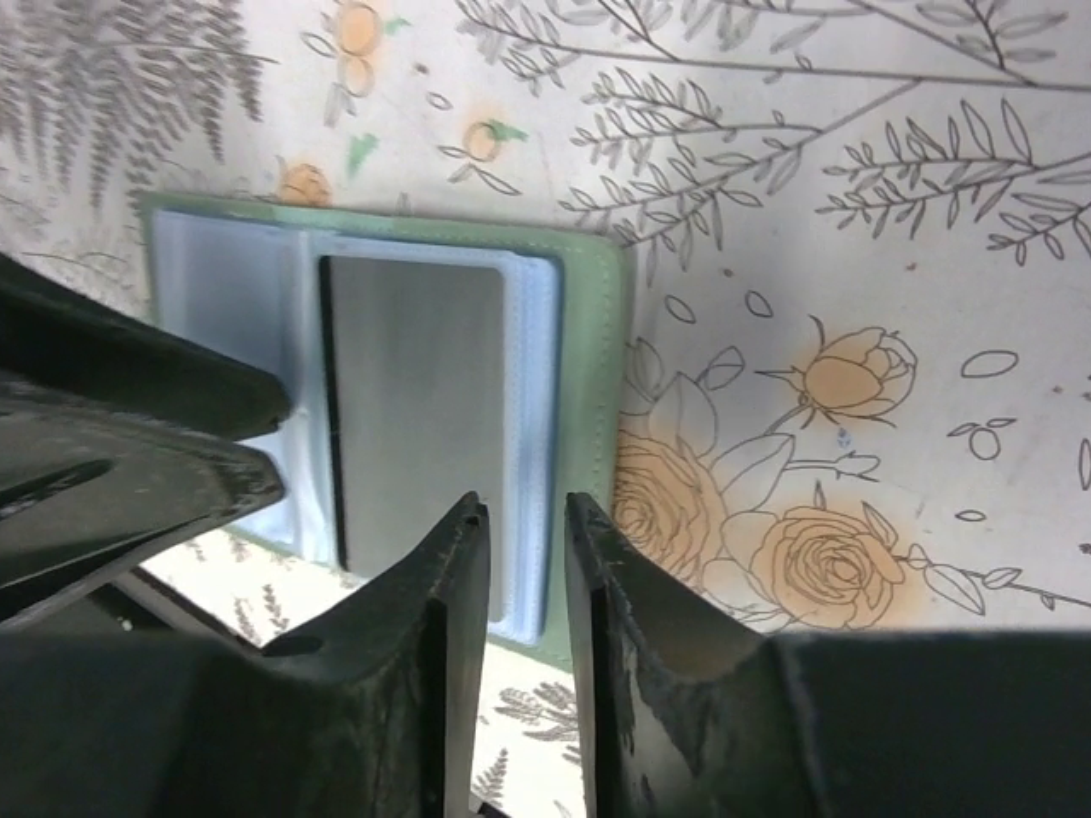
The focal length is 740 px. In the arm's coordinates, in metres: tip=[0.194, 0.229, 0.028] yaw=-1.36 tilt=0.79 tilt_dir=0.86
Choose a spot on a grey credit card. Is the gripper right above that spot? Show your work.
Grey credit card: at (409, 311)
Spot straight below the gripper: (578, 475)
Gap right in the image ≈ -0.043 m
Gap up in the image ≈ 0.035 m
Image right, in the arm's axes = (cos(yaw), sin(yaw)) = (cos(-1.36), sin(-1.36)) = (0.209, -0.978)
Image up, in the arm's axes = (-sin(yaw), cos(yaw)) = (0.978, 0.209)
Move = gap right × image right + gap up × image up = -0.043 × (0.209, -0.978) + 0.035 × (0.978, 0.209) = (0.025, 0.049) m
New position = tip + move = (0.194, 0.229) + (0.025, 0.049) = (0.219, 0.278) m
Length of the move = √(0.025² + 0.049²) = 0.055 m
Lined up (within 0.02 m)? 0.055 ≥ 0.02, so no
